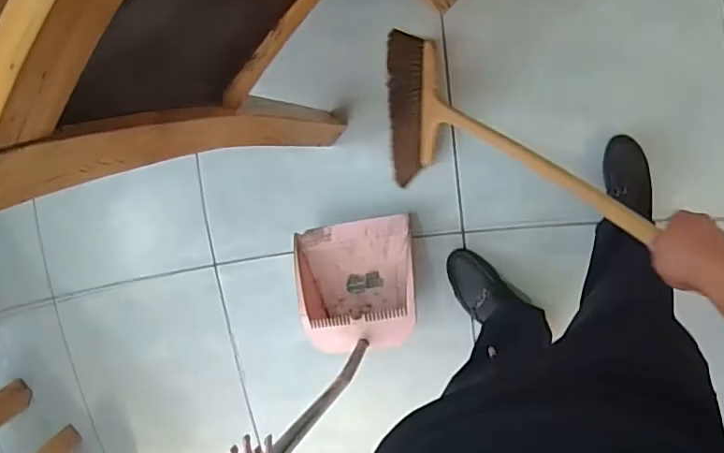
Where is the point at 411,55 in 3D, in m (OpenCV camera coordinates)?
(0.089, -0.368, 1.193)

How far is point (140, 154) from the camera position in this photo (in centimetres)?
57.4

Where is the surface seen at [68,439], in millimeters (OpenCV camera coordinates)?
(-1000, 605, 1625)

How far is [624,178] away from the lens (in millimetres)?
1086

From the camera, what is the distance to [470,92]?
3.837 ft

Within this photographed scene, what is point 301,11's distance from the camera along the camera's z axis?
29.84 inches

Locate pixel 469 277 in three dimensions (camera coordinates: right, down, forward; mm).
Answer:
(231, 110, 1226)

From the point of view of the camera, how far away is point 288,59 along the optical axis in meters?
1.256

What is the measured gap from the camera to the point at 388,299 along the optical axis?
124.1 cm

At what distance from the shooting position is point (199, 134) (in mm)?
721

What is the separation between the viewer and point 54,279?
61.65 inches

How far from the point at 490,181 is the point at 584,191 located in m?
0.508

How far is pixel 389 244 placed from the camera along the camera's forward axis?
122.5 centimetres
